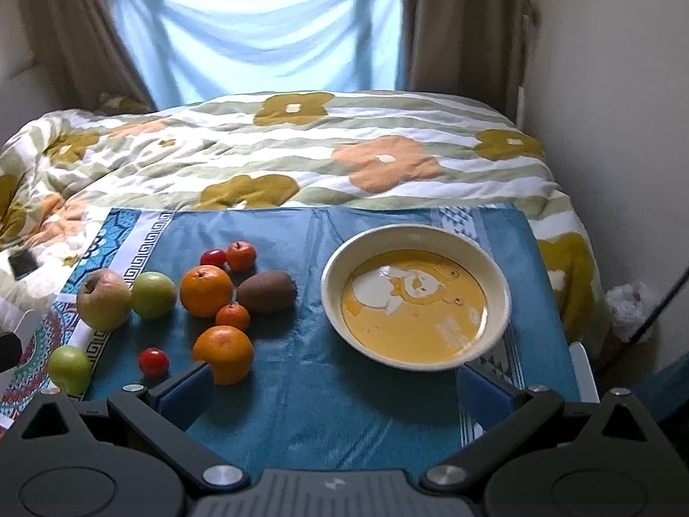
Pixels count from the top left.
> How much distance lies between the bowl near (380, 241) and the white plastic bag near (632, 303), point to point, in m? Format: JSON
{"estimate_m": 0.720}
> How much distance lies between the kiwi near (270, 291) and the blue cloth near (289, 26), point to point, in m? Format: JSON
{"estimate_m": 1.496}
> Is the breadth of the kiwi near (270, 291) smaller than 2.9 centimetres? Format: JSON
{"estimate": false}
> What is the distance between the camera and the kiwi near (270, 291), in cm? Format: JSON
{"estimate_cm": 40.1}
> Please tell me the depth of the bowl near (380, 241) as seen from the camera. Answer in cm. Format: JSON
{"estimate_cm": 45.8}
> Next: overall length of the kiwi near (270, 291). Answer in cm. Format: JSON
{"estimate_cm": 6.6}
